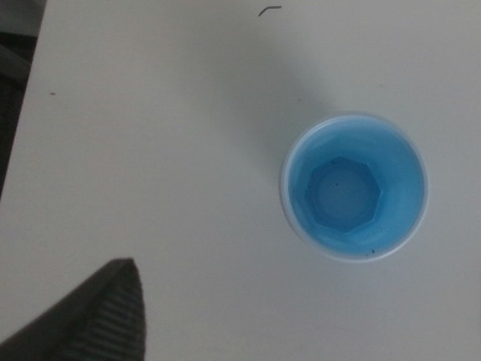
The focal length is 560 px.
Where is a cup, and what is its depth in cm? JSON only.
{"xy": [353, 187], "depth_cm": 34.8}
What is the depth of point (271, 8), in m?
0.373
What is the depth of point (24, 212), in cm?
34.5
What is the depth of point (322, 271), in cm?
33.8
